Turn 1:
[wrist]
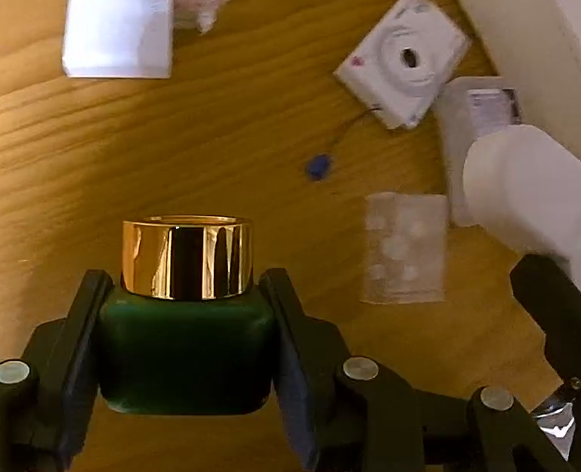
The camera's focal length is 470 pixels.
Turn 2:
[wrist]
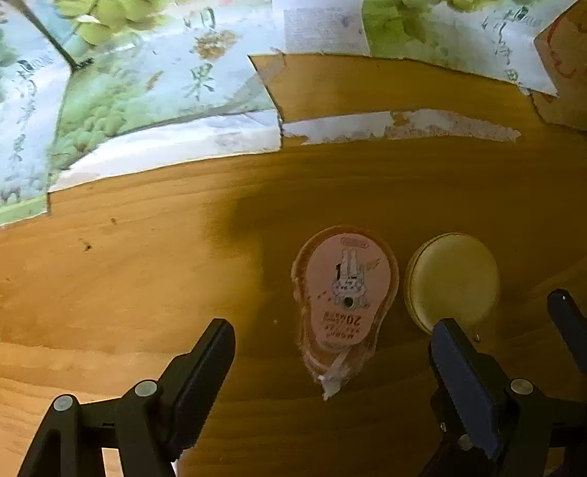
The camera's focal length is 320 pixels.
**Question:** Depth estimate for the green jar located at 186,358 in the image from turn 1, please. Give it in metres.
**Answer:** 0.091 meters

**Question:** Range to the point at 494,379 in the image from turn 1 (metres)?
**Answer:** 0.300 meters

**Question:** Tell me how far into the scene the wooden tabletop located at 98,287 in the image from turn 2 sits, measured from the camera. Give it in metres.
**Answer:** 0.150 meters

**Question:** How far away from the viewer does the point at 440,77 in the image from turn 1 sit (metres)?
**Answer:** 0.267 meters

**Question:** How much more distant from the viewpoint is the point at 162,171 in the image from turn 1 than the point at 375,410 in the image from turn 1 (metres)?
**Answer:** 0.161 meters

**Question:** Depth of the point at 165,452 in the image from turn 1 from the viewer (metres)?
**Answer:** 0.234 meters

